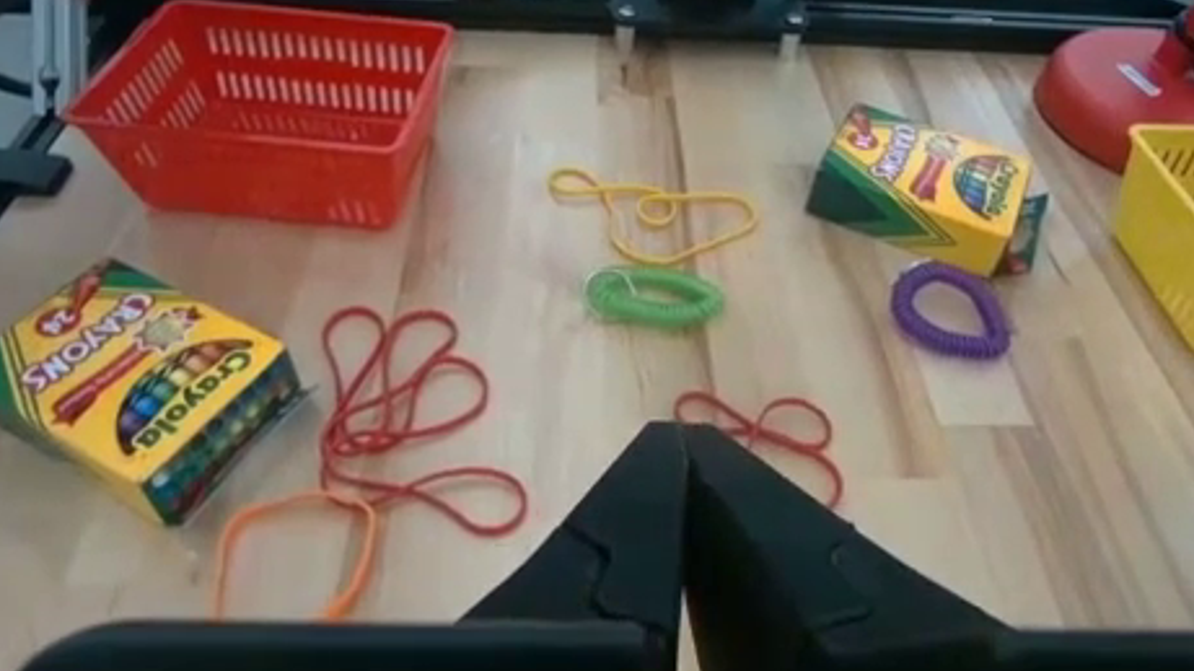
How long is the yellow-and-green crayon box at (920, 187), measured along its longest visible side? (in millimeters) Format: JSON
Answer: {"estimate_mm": 115}
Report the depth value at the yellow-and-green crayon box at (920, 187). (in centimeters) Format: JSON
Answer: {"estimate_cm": 41.4}
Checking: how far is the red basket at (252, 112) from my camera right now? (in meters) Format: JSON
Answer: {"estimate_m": 0.460}
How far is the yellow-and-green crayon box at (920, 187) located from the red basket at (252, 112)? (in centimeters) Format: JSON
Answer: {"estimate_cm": 35.7}
